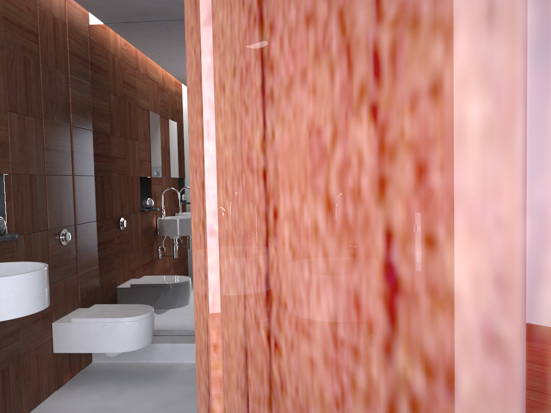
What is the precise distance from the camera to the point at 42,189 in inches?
107

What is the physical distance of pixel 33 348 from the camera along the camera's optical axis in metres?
2.59

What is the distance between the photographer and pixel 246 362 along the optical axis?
1.34 feet

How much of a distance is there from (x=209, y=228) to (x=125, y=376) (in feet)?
9.33

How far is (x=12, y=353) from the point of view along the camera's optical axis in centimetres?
241

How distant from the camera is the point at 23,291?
6.09 ft

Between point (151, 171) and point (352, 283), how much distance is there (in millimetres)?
3227

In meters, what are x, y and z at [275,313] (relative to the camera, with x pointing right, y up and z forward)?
(0.00, -0.08, 0.34)

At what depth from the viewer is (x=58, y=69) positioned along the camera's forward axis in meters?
2.90

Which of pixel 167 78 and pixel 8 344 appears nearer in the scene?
pixel 8 344

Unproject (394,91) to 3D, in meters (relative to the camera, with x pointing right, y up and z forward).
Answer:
(0.05, 0.05, 0.20)

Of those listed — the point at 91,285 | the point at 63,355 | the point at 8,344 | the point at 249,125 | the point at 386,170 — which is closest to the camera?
the point at 386,170

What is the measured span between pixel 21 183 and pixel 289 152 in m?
2.59

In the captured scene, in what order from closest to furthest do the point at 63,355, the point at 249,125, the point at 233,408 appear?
1. the point at 249,125
2. the point at 233,408
3. the point at 63,355

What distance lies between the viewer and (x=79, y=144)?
10.3 feet

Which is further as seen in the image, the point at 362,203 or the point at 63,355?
the point at 63,355

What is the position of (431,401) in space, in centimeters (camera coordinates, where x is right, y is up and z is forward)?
(6, -7, 18)

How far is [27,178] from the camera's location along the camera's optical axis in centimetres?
257

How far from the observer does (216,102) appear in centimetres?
48

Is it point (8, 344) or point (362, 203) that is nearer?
point (362, 203)

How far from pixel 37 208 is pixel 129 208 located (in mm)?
749

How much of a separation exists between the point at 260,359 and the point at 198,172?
0.79ft

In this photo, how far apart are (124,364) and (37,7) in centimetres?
226
